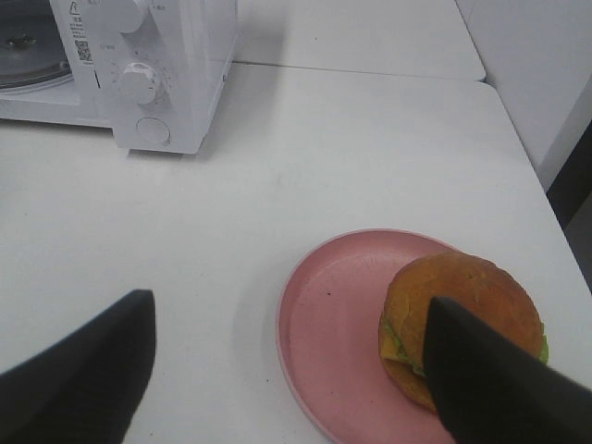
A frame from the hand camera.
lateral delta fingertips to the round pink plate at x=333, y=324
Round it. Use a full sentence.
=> I need to move sideways to line up with the round pink plate at x=333, y=324, and the move is 0.04 m right.
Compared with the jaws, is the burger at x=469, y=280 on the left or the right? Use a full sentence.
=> With the gripper as reference, the burger at x=469, y=280 sits to the right.
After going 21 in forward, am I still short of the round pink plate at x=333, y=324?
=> No
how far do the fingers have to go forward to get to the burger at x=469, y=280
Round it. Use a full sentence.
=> Ignoring sideways offset, the burger at x=469, y=280 is ahead of the fingertips along the gripper's pointing direction by 0.15 m.
